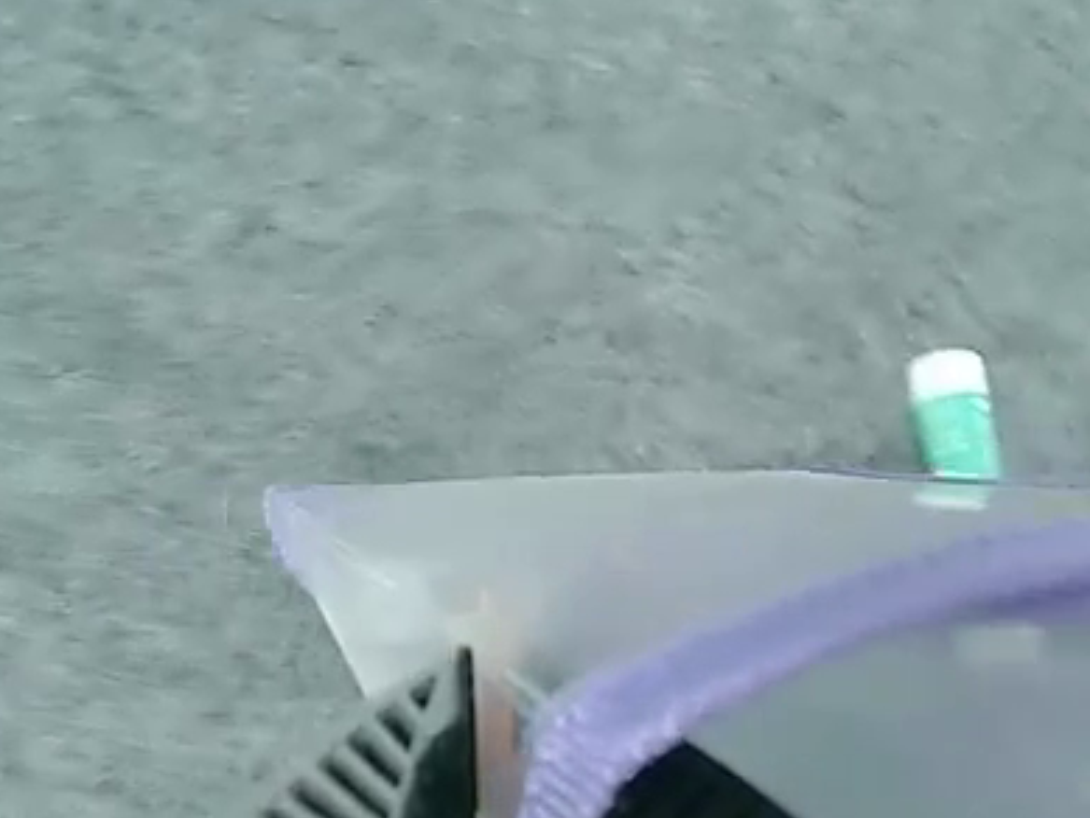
<question>4 centimeters of clearance, enough for the green-and-white glue stick?</question>
<answer>Yes.</answer>
<question>How long is the green-and-white glue stick physically? No need to be exact.</question>
<answer>4 centimeters.</answer>
<question>Estimate how far the green-and-white glue stick seen at (951, 413) lies from the grey mat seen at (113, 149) in the physical scene. No need to be exact.</question>
<answer>23 centimeters.</answer>
